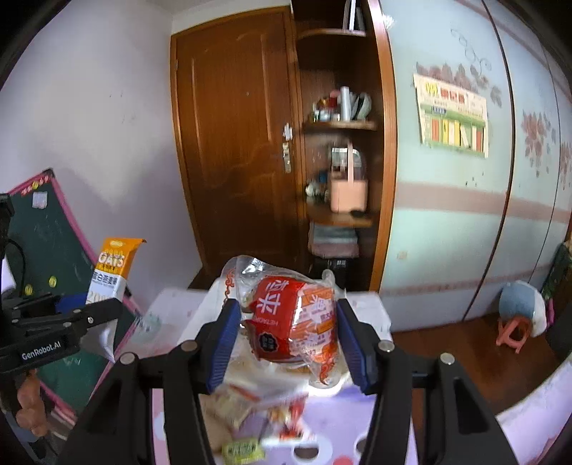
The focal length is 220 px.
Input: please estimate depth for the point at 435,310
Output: About 1.058 meters from the camera.
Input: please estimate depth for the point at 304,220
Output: About 1.551 meters from the camera.
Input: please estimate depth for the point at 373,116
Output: About 0.713 meters from the camera.
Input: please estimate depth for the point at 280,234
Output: About 1.621 meters from the camera.
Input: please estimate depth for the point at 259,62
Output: About 1.037 meters from the camera.
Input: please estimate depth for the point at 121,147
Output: About 0.833 meters from the camera.
